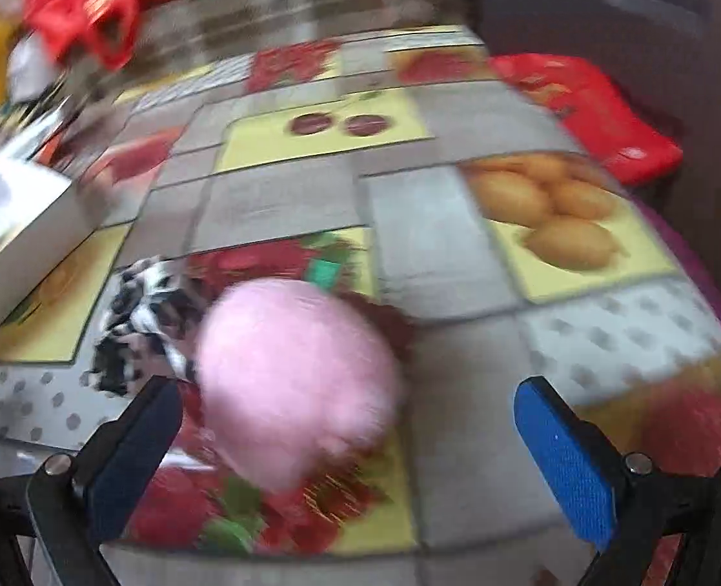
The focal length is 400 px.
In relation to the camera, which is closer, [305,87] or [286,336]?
[286,336]

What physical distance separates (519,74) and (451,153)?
0.451 m

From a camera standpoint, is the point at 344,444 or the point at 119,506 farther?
the point at 344,444

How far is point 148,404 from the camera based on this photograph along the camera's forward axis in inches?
3.46

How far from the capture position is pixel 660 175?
1.311 ft

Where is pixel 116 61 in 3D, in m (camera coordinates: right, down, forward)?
(-0.423, -0.393, 0.506)

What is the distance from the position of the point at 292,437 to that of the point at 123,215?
23.3cm

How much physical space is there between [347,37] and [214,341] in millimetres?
460

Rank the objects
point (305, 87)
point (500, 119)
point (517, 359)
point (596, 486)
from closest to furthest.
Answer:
point (596, 486) → point (517, 359) → point (500, 119) → point (305, 87)

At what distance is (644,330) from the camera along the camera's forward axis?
13.8 centimetres

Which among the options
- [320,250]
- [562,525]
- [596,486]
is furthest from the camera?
[320,250]

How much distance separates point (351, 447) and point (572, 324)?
103mm

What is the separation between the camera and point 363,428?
10.6 cm

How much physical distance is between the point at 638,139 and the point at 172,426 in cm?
58.0

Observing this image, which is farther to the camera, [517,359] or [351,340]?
[517,359]

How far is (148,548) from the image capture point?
107 millimetres

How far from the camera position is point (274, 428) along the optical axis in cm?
10.2

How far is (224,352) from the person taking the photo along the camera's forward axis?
0.117 meters

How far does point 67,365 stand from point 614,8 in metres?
0.752

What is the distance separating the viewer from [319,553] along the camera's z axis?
10.8cm

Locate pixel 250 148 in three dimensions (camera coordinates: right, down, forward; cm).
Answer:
(-8.5, -11.1, 28.6)

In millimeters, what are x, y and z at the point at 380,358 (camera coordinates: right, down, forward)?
(6, 19, 116)

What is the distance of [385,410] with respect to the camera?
10.9cm
